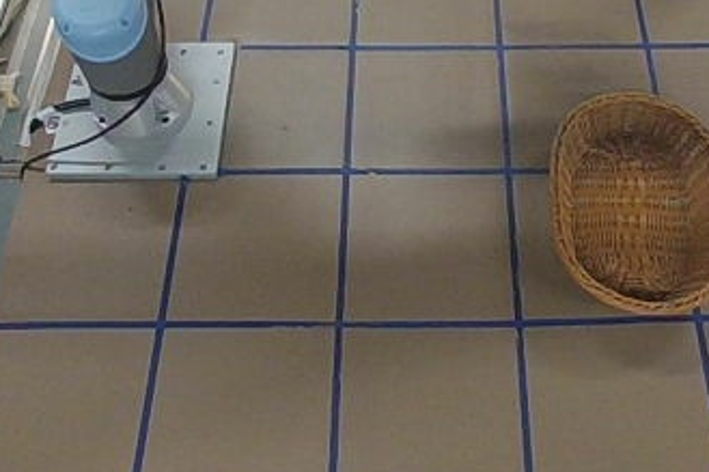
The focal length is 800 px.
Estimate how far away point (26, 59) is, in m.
2.304
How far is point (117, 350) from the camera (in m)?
1.049
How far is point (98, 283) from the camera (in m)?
1.092
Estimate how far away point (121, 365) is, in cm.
103.7
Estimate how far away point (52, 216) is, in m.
1.148
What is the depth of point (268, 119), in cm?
123.1
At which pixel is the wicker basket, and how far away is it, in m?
(643, 201), 1.132 m
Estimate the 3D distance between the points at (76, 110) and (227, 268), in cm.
36.2
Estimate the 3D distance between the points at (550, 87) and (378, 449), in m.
0.618
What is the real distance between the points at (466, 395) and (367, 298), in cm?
18.8
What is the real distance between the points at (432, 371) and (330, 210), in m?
0.281
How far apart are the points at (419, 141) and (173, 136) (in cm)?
37.0
